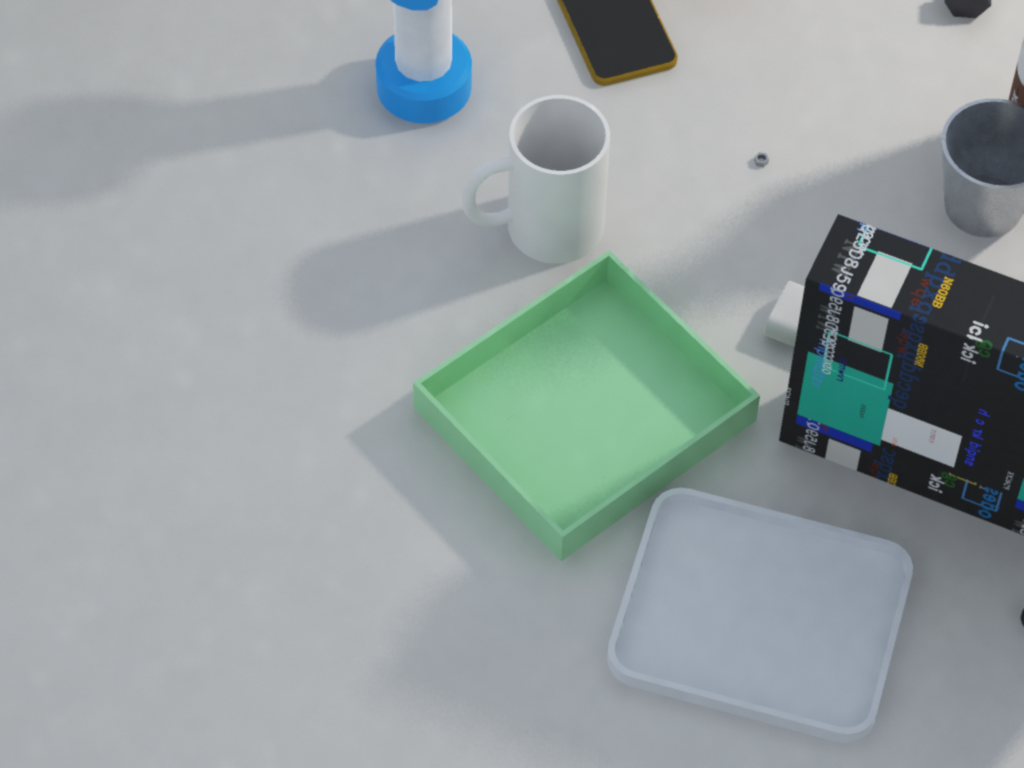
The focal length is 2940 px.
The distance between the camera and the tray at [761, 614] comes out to 1.98 m.
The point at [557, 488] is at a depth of 2.03 m.
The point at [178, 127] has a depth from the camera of 2.20 m.
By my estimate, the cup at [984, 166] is 2.18 m from the camera.
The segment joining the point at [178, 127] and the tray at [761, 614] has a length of 0.59 m.
